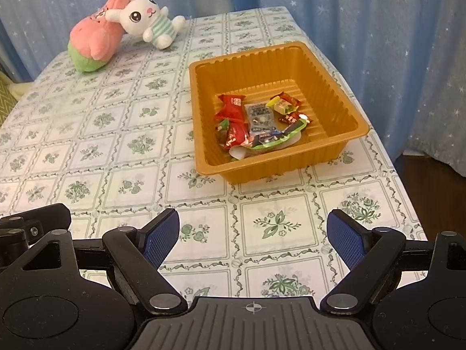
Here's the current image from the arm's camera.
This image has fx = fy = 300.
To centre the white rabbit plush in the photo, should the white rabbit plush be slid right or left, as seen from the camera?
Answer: right
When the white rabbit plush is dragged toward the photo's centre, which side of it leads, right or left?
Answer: right
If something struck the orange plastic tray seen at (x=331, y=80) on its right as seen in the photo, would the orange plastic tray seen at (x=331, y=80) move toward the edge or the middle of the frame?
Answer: the middle
